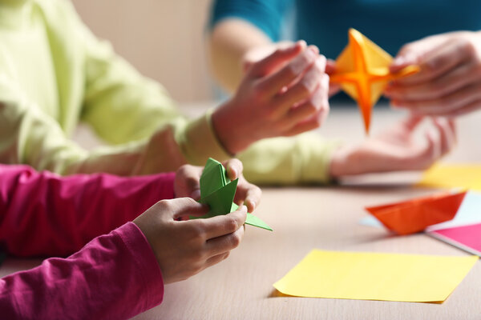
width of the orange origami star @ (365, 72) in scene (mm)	120
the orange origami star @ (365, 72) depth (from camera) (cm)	95.1
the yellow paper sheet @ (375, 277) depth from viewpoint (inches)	30.9
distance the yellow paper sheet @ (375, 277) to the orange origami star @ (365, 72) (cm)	27.0
